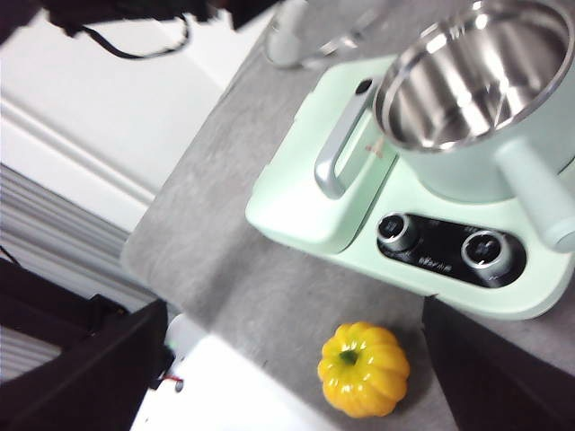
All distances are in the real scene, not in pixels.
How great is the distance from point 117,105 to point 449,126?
1.298m

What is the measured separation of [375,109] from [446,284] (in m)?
0.164

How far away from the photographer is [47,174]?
52.79 inches

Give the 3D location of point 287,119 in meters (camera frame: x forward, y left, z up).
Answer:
(0.738, 0.012, 0.172)

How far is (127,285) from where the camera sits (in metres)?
1.592

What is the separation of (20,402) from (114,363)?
2.4cm

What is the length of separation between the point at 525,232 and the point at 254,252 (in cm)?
37.5

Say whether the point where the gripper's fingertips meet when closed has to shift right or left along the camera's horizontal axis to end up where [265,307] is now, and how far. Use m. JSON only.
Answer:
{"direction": "left", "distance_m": 0.039}

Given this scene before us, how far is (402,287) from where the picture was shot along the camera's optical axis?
0.388 m

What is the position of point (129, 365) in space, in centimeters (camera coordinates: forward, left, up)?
(10.0, 4.0, -3.7)

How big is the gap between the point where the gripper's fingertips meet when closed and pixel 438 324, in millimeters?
40

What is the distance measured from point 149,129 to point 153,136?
0.098 ft

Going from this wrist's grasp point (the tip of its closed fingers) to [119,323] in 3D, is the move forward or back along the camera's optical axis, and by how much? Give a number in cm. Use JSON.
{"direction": "back", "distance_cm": 1.9}

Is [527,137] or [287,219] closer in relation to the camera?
[527,137]

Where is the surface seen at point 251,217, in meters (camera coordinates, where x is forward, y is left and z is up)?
(0.502, 0.054, -0.004)

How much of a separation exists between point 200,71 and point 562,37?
4.661 feet

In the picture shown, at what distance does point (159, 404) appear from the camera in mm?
564

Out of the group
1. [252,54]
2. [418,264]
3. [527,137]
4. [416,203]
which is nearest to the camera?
[527,137]

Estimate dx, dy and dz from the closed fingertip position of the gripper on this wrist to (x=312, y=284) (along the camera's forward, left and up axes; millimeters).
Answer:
(380, -21, -57)

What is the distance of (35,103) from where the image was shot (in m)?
1.259

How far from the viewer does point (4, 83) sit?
119.8 cm

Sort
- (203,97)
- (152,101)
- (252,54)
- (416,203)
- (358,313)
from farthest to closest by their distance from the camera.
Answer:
(203,97) > (152,101) > (252,54) > (358,313) > (416,203)

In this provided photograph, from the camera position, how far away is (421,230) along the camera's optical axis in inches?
14.73

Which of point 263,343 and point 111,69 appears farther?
point 111,69

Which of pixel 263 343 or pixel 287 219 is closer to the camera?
pixel 287 219

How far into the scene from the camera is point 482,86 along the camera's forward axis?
14.42 inches

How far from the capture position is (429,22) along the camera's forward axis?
62.4cm
